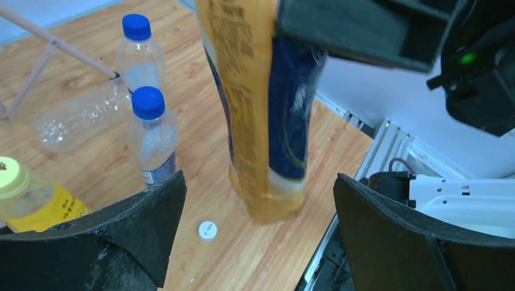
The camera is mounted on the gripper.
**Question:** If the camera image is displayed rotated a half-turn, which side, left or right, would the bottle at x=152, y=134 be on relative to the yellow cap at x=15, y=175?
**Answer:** left

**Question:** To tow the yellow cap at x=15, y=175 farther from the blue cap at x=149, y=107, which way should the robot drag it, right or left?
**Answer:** left

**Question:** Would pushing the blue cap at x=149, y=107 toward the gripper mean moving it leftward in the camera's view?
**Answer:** no

